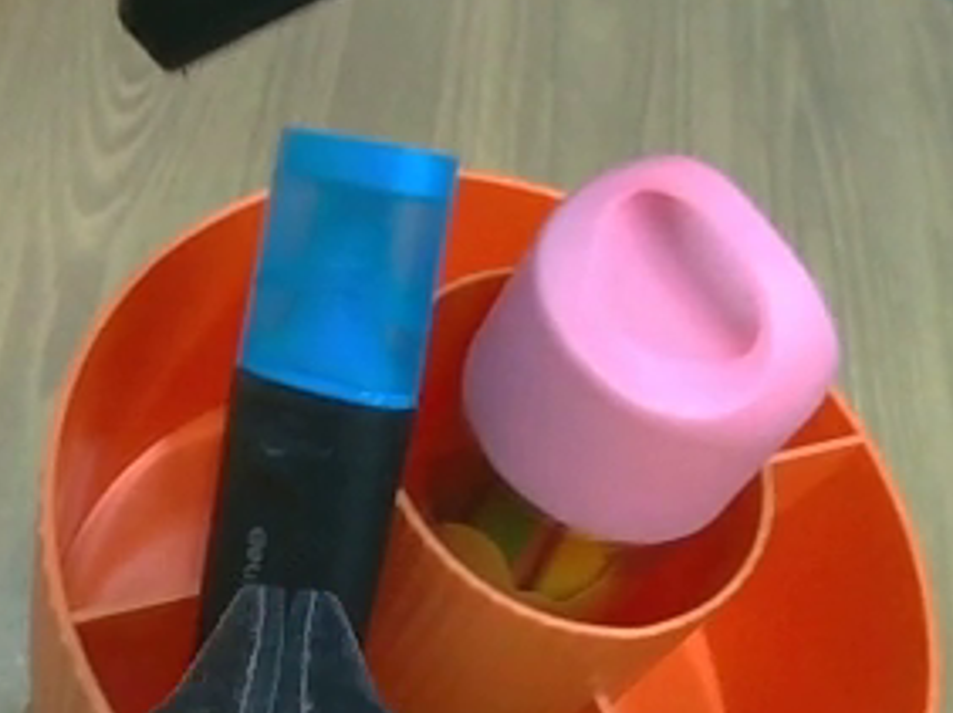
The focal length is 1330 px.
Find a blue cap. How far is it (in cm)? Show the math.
Position in the image: (356, 217)
Edges: (325, 394), (370, 142)
Span in pixels = √((370 - 325)² + (394 - 142)²) = 256 px
True span ≈ 3.2 cm
Depth = focal length × true span / span in pixels = 1330 × 3.2 / 256 = 16.6 cm
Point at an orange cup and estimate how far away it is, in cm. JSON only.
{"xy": [768, 657], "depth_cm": 26.4}
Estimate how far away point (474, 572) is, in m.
0.190
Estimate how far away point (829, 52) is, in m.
0.466
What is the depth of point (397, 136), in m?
0.389
